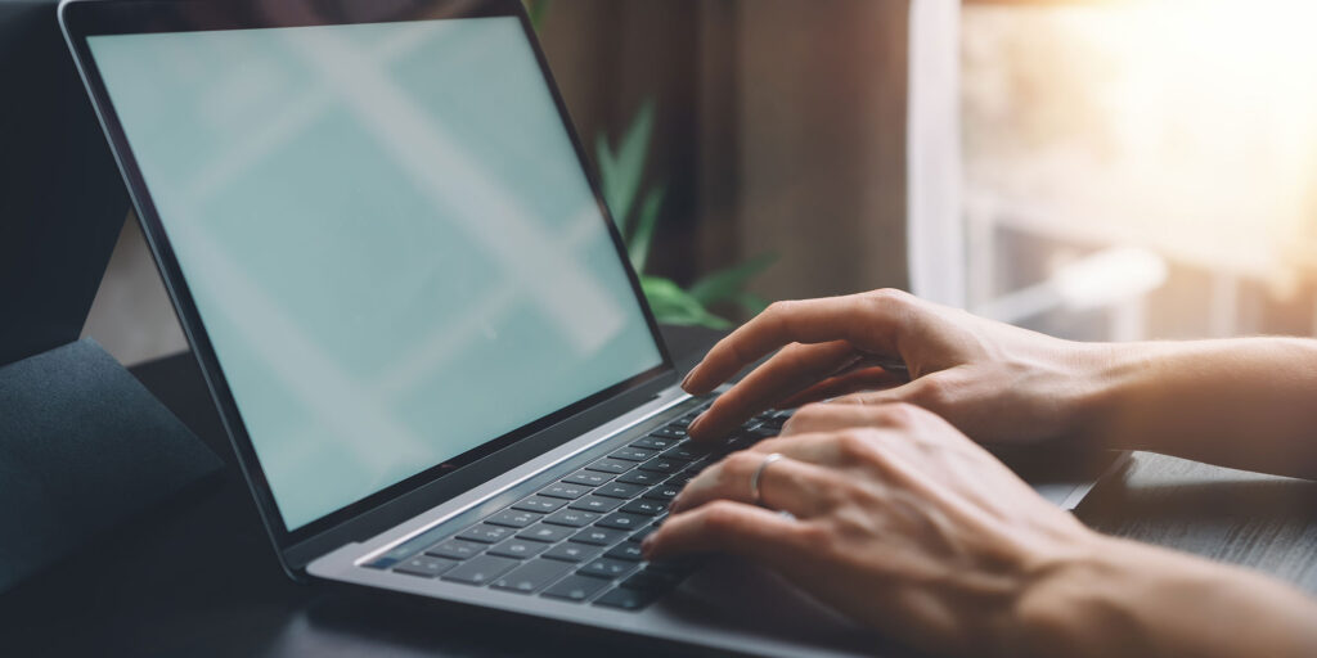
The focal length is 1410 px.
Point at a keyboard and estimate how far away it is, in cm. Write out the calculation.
Pixel: (589, 526)
Edges: (399, 572), (786, 415)
Size in pixels = √((786 - 399)² + (572 - 415)²) = 418 px
Actual size ≈ 15.8 cm
Depth = focal length · actual size / size in pixels = 1410 · 15.8 / 418 = 53.3 cm
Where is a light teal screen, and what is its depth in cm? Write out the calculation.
Pixel: (377, 238)
Edges: (167, 34), (551, 413)
Size in pixels = √((551 - 167)² + (413 - 34)²) = 540 px
Actual size ≈ 23.3 cm
Depth = focal length · actual size / size in pixels = 1410 · 23.3 / 540 = 60.8 cm
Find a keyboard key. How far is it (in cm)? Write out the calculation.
Pixel: (531, 577)
Edges: (490, 586), (570, 564)
Size in pixels = √((570 - 490)² + (586 - 564)²) = 83 px
Actual size ≈ 2.9 cm
Depth = focal length · actual size / size in pixels = 1410 · 2.9 / 83 = 49.3 cm
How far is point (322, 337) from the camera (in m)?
0.577
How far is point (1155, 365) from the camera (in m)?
0.619
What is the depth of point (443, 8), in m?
0.688
